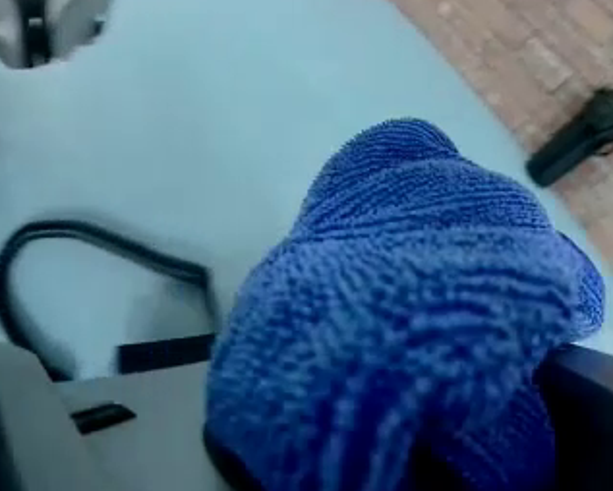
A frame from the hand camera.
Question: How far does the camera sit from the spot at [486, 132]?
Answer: roughly 42.7 cm

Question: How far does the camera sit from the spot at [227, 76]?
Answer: roughly 34.5 cm

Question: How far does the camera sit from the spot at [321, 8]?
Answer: roughly 47.1 cm

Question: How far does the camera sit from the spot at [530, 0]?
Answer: roughly 29.5 cm

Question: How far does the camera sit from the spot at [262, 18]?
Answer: roughly 41.3 cm

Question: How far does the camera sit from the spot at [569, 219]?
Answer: roughly 38.2 cm

